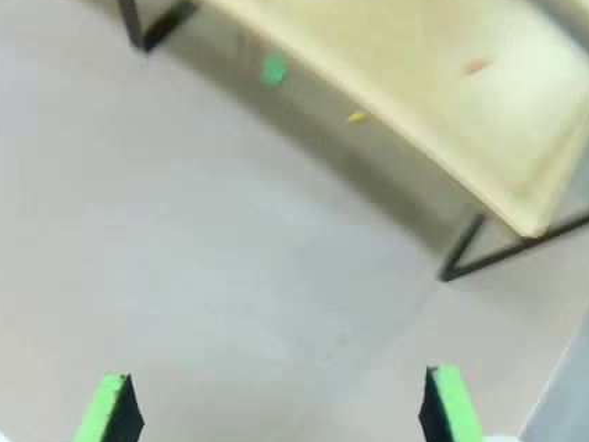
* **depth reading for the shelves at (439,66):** 35.7 centimeters
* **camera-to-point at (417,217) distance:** 50.2 centimeters
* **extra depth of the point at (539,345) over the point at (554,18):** 10.2 centimeters
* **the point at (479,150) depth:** 34.4 centimeters
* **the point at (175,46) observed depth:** 51.5 centimeters
